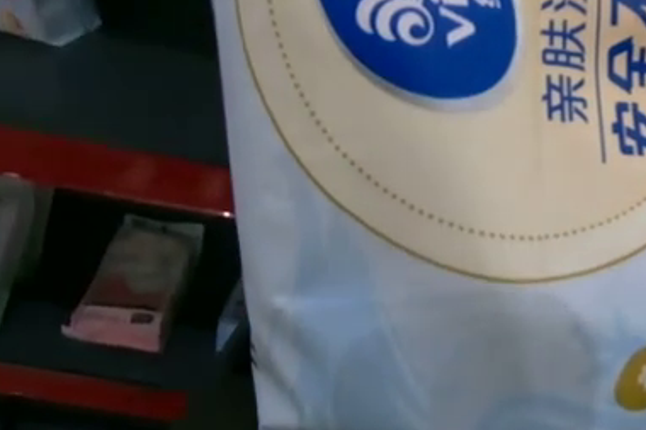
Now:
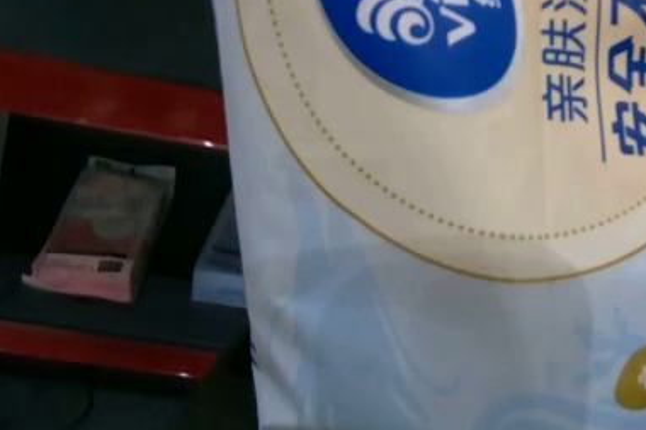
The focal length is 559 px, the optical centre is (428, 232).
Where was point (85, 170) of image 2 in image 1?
[122, 227]
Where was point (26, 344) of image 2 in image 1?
[61, 391]
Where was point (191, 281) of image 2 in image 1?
[215, 332]
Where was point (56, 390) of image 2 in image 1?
out of view
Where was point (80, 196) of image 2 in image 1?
[117, 252]
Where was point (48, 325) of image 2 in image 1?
[82, 374]
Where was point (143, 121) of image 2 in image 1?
[186, 198]
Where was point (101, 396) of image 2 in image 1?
out of view
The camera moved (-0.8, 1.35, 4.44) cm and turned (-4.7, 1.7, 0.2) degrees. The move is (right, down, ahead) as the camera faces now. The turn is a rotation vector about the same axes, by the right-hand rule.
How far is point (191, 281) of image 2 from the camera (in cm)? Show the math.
Match in image 1: (215, 332)
Lens distortion: small
With the camera's turn undone = (215, 332) rotated by (4.7, -1.7, -0.2) degrees = (199, 287)
Parallax in x = 199 - 191 = 8 px, too small to triangulate
Depth ~ 72.5 cm
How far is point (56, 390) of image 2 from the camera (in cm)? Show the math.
Match in image 1: out of view, so can't triangulate
Depth ~ 100.6 cm
